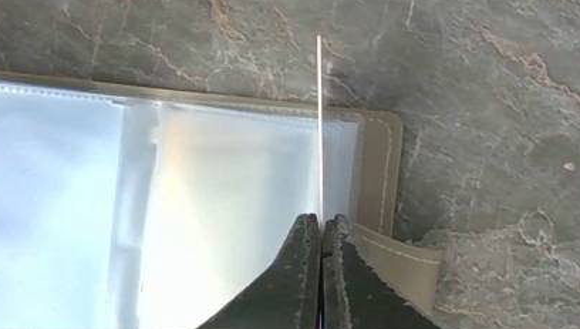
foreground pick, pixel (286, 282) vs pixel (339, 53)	pixel (286, 282)
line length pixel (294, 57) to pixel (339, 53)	14 mm
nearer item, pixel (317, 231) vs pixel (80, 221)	pixel (317, 231)
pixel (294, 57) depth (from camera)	200 mm
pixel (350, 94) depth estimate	197 mm
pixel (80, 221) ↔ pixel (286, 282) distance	121 mm
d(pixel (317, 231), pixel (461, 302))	83 mm
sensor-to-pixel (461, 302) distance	193 mm
